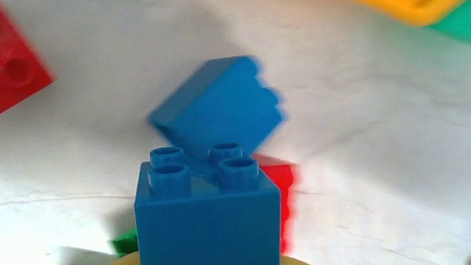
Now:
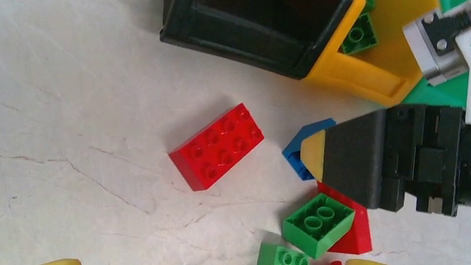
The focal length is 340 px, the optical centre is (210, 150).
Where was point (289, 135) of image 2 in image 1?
[164, 68]
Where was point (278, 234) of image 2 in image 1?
[108, 254]
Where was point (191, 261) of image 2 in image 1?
out of view
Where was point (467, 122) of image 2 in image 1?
out of view
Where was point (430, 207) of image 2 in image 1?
out of view
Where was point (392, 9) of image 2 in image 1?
out of view
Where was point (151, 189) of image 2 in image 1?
out of view
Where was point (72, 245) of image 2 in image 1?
out of view
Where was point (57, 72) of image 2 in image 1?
out of view
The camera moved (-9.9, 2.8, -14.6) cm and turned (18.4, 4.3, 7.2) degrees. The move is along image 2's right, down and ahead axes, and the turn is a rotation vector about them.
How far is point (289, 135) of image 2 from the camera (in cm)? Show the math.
In image 1: (164, 68)
Lens distortion: small
Corrected for the turn = (164, 68) rotated by (-18.4, -4.3, -7.2) degrees = (136, 186)
Disparity in x = 136 - 289 = -153 px
Pixels from centre = 136 - 210 = -74 px
Depth = (focal length × move right - pixels from centre × move ahead) / disparity = (340 × (-9.9) - (-74) × (-14.6)) / (-153) = (-3366 - 1080.4) / (-153) = -4446.4 / (-153) = 29.1 cm
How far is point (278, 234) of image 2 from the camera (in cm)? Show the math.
In image 1: (108, 254)
Lens distortion: small
Corrected for the turn = (108, 254) rotated by (-18.4, -4.3, -7.2) degrees = (82, 414)
Disparity in x = 82 - 278 = -196 px
Pixels from centre = 82 - 210 = -128 px
Depth = (focal length × move right - pixels from centre × move ahead) / disparity = (340 × (-9.9) - (-128) × (-14.6)) / (-196) = (-3366 - 1868.8) / (-196) = -5234.8 / (-196) = 26.7 cm
